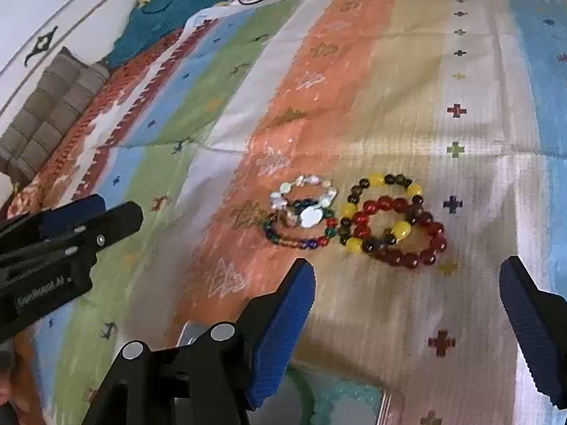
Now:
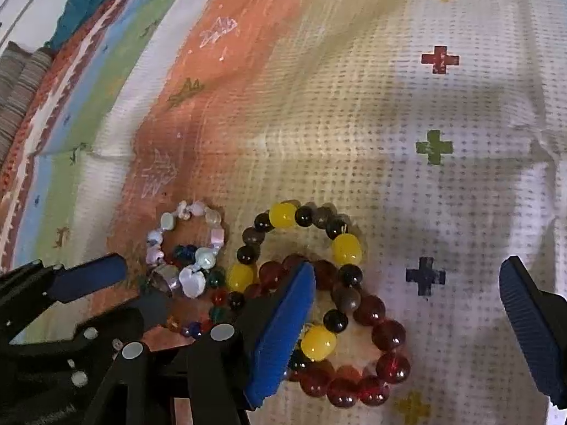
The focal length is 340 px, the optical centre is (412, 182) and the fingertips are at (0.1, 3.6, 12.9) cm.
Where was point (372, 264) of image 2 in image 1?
[426, 199]
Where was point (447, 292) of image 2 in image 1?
[464, 210]
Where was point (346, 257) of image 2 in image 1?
[414, 193]
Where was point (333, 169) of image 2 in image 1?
[403, 159]
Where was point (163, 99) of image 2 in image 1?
[270, 118]
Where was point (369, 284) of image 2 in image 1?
[425, 206]
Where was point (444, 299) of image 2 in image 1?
[462, 213]
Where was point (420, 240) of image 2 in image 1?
[450, 189]
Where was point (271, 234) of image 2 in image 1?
[367, 189]
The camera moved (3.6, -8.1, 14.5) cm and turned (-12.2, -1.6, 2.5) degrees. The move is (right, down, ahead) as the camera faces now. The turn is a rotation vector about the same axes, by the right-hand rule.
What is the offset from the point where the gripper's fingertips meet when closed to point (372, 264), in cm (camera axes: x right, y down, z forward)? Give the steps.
In image 1: (426, 199)
Lens distortion: small
Corrected for the turn = (426, 199) rotated by (12.2, 1.6, -2.5) degrees = (435, 125)
Disparity in y = 125 − 264 = -139 px
Pixels from centre = 125 − 182 = -57 px
Depth = (focal length × move down − pixels from centre × move ahead) / disparity = (340 × (-8.1) − (-57) × 14.5) / (-139) = (-2754 − (-826.5)) / (-139) = -1927.5 / (-139) = 13.9 cm
Right of the camera = (x − centre x) × depth / focal length = (372 − 412) × 13.9 / 340 = -1.6 cm
Down from the camera = (y − centre y) × depth / focal length = (264 − 182) × 13.9 / 340 = 3.4 cm
Offset = (right, down, depth) − fingertips = (-1.6, 3.4, 13.9) − (0.1, 3.6, 12.9) = (-1.7, -0.2, 1.0) cm
Between the fingers? maybe
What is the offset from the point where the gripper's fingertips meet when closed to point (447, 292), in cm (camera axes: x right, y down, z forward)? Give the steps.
In image 1: (464, 210)
Lens distortion: small
Corrected for the turn = (464, 210) rotated by (12.2, 1.6, -2.5) degrees = (474, 135)
Disparity in y = 135 − 292 = -157 px
Pixels from centre = 135 − 182 = -47 px
Depth = (focal length × move down − pixels from centre × move ahead) / disparity = (340 × (-8.1) − (-47) × 14.5) / (-157) = (-2754 − (-681.5)) / (-157) = -2072.5 / (-157) = 13.2 cm
Right of the camera ≈ 1.4 cm
Down from the camera ≈ 4.5 cm
Offset = (right, down, depth) − fingertips = (1.4, 4.5, 13.2) − (0.1, 3.6, 12.9) = (1.3, 0.9, 0.3) cm
Between the fingers? yes
